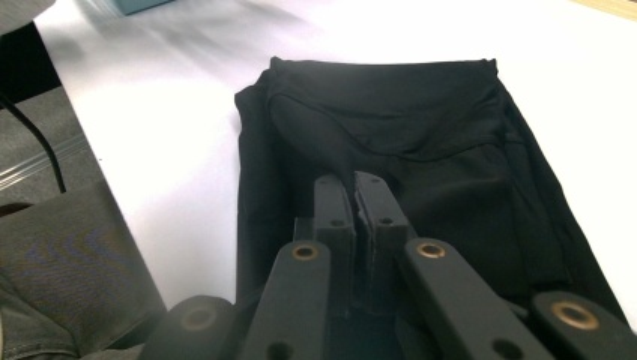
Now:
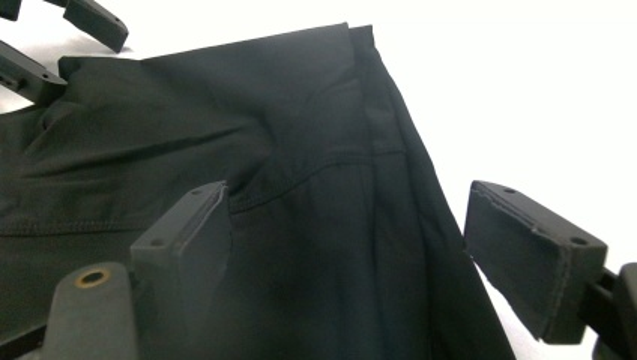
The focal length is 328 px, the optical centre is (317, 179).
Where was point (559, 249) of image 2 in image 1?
on the gripper
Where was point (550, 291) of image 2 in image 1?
on the gripper
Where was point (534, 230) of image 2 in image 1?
on the gripper
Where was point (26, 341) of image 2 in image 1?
on the gripper
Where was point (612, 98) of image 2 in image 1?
out of view
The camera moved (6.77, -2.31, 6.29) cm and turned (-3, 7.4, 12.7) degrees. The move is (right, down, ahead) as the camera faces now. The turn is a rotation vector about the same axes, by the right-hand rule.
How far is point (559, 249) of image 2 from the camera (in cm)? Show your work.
Match in image 1: it moves with the camera, so can't triangulate
Depth: about 6.3 cm
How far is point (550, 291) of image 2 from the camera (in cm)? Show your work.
Match in image 1: it moves with the camera, so can't triangulate
Depth: about 6.6 cm
